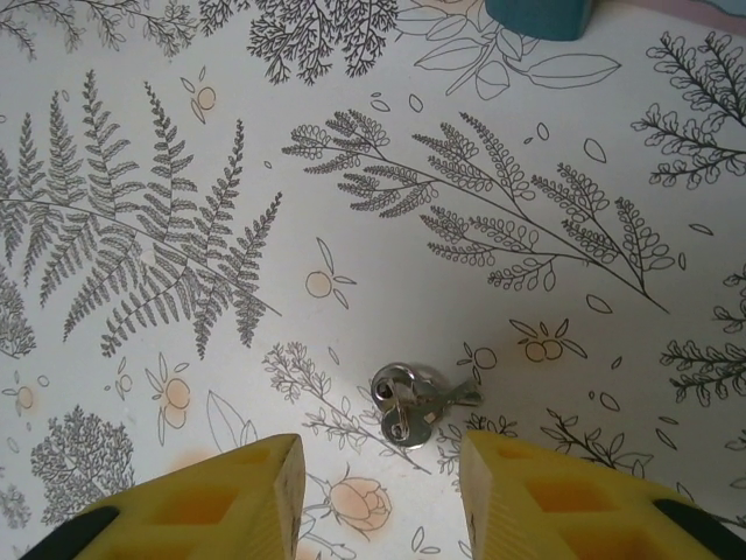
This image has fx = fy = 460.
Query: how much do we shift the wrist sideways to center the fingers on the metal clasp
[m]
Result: 0.009 m right
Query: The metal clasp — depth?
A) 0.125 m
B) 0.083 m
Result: A
